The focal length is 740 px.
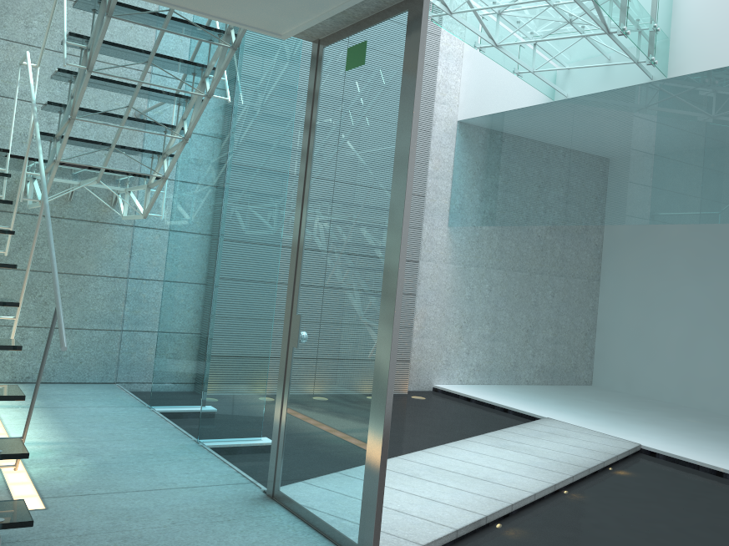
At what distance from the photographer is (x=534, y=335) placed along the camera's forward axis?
8068 mm

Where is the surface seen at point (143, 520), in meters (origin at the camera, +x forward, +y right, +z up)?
(2.87, -0.84, -0.93)

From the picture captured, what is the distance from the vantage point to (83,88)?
3.78 metres

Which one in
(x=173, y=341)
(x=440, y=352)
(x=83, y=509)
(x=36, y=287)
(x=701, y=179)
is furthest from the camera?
(x=440, y=352)

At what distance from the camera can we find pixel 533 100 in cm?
648

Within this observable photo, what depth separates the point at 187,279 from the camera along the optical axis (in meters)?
4.54

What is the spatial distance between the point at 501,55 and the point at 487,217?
1.85 metres

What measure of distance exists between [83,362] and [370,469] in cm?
363

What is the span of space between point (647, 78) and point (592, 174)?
831 millimetres

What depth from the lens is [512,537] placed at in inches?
128

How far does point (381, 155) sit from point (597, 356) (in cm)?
649

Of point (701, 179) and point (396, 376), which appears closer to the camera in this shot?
point (701, 179)

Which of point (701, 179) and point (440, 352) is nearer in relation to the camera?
point (701, 179)

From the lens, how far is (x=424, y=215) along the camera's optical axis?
7.22 m

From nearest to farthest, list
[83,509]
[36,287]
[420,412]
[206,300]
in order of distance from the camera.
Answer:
1. [83,509]
2. [206,300]
3. [36,287]
4. [420,412]

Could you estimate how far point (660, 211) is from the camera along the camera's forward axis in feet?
17.4

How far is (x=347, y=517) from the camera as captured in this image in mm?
2759

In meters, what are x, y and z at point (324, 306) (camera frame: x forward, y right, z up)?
(3.05, -0.16, -0.14)

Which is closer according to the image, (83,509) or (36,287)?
(83,509)

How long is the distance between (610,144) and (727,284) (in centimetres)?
251

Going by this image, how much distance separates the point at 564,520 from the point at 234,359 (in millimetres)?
1782

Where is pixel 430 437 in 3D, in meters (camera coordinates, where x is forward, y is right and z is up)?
(5.16, 0.46, -1.13)

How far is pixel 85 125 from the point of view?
5.52m
